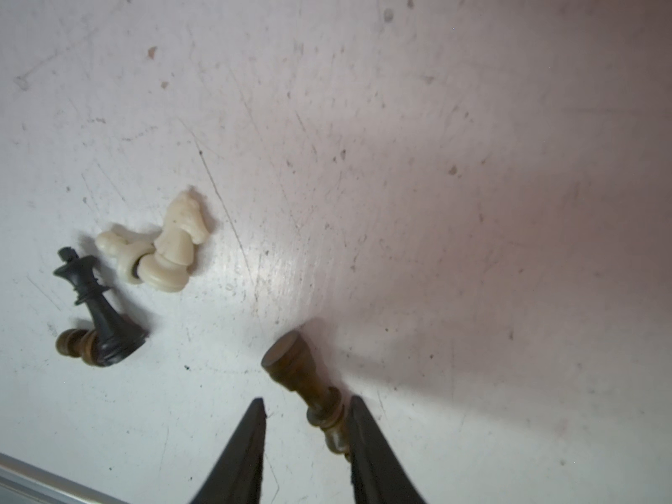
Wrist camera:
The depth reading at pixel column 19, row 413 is 146 millimetres.
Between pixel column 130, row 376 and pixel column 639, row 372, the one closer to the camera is pixel column 639, row 372.
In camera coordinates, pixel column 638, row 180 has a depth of 92 millimetres.
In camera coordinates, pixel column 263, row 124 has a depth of 94 millimetres.
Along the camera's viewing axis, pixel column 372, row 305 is 110 millimetres out.
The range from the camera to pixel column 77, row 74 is 93 millimetres.
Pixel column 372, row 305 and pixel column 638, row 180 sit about 86 millimetres from each other.
